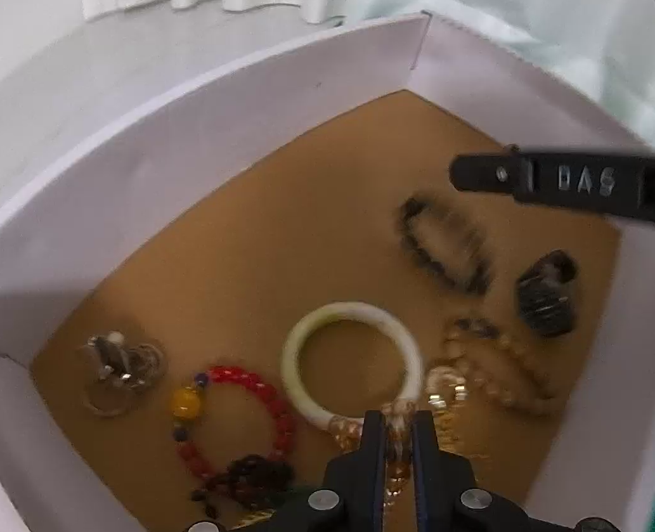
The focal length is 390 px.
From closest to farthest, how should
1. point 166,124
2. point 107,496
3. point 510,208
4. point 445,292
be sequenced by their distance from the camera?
point 107,496 → point 166,124 → point 445,292 → point 510,208

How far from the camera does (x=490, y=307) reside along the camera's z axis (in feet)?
0.805

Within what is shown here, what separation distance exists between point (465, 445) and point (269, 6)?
0.734 m

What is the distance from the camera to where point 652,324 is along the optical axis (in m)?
0.167

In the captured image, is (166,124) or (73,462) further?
(166,124)

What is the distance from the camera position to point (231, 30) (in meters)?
0.513

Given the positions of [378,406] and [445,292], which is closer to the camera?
[378,406]

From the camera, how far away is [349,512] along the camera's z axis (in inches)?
2.70

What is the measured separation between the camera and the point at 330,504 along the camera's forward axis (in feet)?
0.225

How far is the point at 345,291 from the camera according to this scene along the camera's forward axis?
0.795ft

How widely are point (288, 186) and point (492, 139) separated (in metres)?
0.227

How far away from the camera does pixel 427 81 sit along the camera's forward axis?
0.385 metres

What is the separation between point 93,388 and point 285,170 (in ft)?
0.677

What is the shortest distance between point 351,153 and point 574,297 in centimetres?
21.8

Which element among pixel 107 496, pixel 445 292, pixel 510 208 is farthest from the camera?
pixel 510 208

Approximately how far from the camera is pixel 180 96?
200 mm

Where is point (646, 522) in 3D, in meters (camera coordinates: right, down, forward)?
(0.113, 0.091, 0.082)

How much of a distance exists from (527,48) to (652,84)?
185 mm

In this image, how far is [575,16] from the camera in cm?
38.3

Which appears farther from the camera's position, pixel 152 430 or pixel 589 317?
pixel 589 317

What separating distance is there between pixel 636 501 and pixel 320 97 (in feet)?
1.115

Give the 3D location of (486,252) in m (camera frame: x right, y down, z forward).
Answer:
(0.117, -0.012, 0.274)

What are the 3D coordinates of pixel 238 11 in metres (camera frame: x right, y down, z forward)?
(-0.175, -0.451, 0.573)
